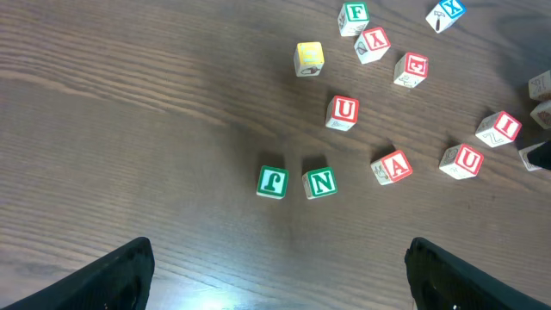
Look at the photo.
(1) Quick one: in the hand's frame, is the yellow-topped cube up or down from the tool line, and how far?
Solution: up: 28 mm
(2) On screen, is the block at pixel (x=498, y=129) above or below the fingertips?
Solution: above
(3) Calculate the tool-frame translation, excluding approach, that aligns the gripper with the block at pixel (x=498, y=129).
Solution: right: 274 mm and down: 50 mm
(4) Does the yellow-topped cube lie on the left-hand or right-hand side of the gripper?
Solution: right
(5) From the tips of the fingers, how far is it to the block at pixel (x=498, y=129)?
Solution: 376 mm
